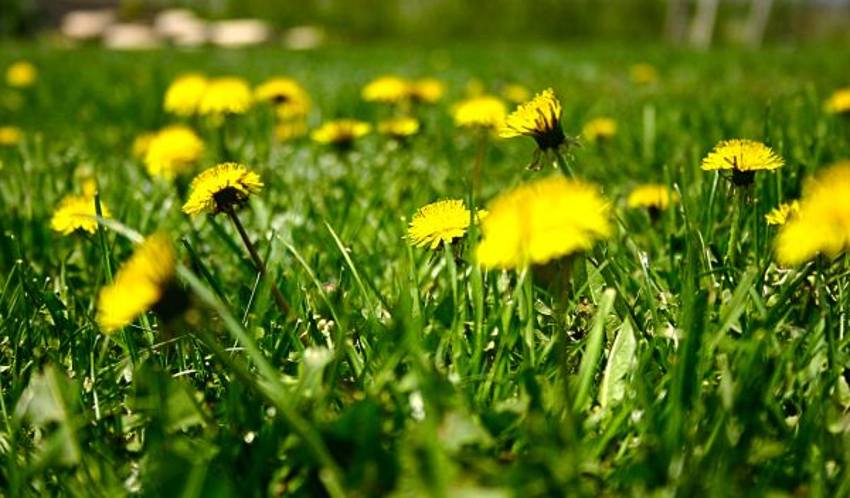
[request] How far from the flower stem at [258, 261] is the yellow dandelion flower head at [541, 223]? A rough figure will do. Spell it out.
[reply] six inches
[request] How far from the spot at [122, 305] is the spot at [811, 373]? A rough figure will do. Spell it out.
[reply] nine inches
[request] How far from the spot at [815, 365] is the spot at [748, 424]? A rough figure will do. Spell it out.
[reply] two inches
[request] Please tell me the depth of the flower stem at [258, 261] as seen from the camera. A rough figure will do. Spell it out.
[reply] seventeen inches
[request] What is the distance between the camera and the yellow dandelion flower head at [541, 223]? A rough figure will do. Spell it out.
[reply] fourteen inches
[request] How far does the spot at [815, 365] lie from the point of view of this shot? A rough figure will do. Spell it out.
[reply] fifteen inches
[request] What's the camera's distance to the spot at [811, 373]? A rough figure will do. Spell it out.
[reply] fifteen inches
